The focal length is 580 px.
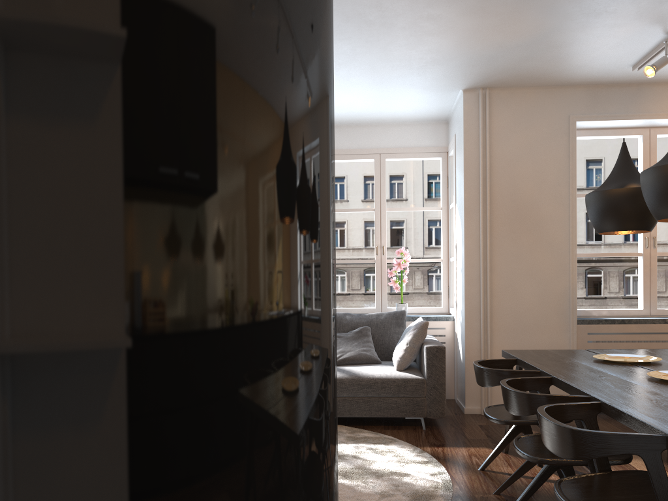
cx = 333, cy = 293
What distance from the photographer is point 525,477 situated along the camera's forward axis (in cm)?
335

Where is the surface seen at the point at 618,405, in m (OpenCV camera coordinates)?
(1.04, 0.41, 2.11)

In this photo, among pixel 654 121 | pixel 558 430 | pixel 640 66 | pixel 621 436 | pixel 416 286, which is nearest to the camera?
pixel 621 436

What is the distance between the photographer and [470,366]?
498 centimetres

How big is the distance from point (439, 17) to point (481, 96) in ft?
4.73

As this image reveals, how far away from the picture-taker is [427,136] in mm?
5913

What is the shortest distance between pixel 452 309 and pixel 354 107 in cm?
216

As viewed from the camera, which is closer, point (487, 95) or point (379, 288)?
point (487, 95)

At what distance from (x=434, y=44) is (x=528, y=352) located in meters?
2.20

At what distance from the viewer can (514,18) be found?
362 cm

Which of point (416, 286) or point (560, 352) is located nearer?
point (560, 352)

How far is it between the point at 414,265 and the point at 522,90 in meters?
54.2

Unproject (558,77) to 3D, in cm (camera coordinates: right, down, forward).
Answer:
(181, -175, 467)

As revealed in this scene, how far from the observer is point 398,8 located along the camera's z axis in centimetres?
347

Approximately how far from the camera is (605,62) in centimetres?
437

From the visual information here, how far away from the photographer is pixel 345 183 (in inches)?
2401

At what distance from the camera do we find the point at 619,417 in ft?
6.73

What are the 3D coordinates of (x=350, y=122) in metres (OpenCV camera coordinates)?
(0.17, -1.75, 5.90)

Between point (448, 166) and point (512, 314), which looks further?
point (448, 166)

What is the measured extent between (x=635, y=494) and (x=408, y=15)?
294 centimetres

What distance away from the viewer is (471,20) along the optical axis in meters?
3.64

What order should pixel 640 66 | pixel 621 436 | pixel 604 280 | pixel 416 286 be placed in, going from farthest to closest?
pixel 416 286, pixel 604 280, pixel 640 66, pixel 621 436

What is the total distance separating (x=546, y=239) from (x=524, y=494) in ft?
8.88
